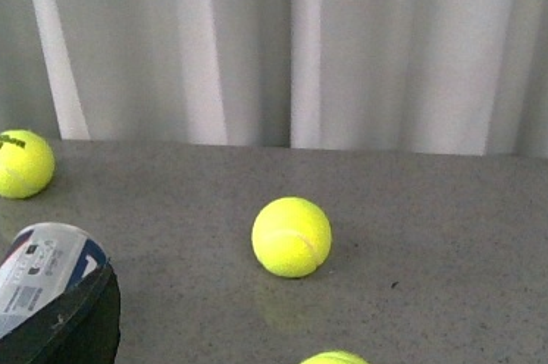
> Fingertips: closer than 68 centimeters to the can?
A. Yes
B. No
A
